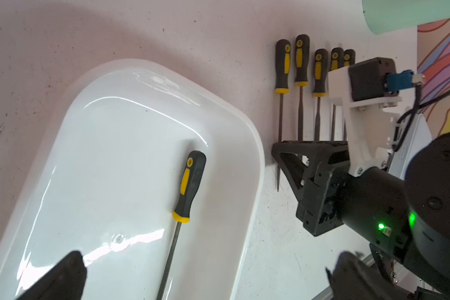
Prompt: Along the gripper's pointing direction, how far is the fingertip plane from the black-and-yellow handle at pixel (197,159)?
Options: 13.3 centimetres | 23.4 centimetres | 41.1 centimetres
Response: 13.3 centimetres

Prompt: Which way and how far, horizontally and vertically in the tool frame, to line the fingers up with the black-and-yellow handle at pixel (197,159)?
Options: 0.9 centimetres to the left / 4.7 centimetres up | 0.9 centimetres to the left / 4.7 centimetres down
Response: 0.9 centimetres to the left / 4.7 centimetres down

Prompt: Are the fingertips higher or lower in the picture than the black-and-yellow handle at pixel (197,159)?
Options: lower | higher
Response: lower

